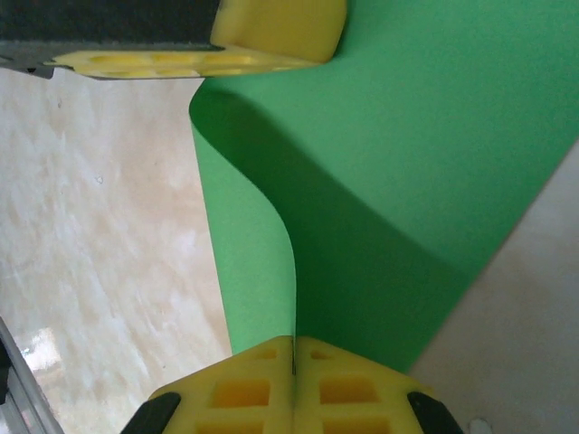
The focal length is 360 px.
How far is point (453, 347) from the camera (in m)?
0.082
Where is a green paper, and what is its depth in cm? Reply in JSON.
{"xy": [399, 157], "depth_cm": 8.5}
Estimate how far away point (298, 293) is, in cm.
10.5
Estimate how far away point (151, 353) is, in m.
0.158
